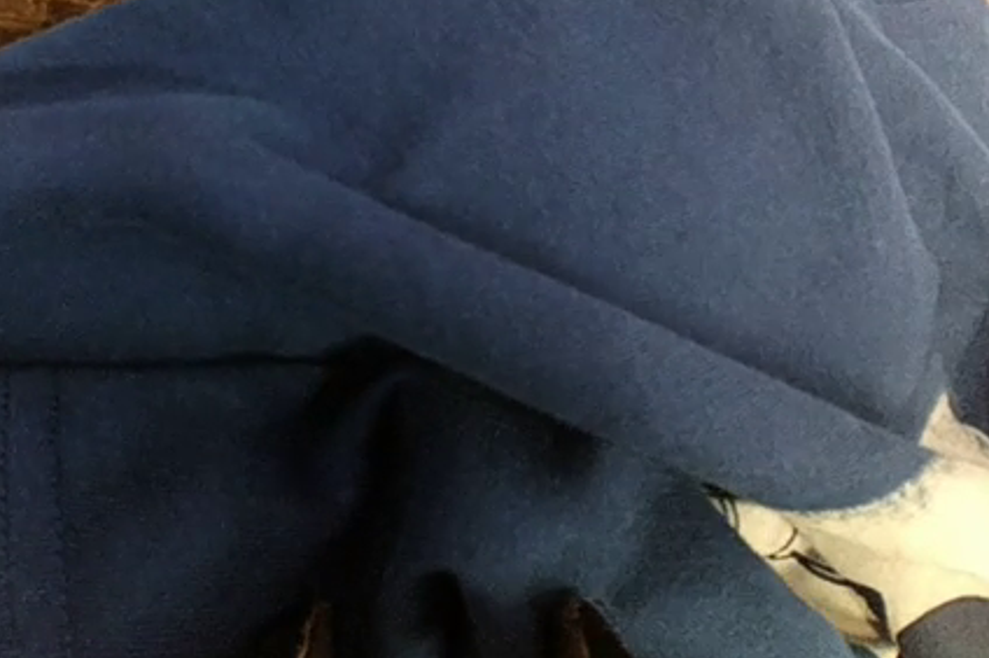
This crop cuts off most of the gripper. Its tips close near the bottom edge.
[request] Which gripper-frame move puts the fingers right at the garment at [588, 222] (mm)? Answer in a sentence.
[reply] Along the gripper's own axes, the garment at [588, 222] is offset from the fingertips by 23 millimeters to the right, 43 millimeters up and 38 millimeters forward.
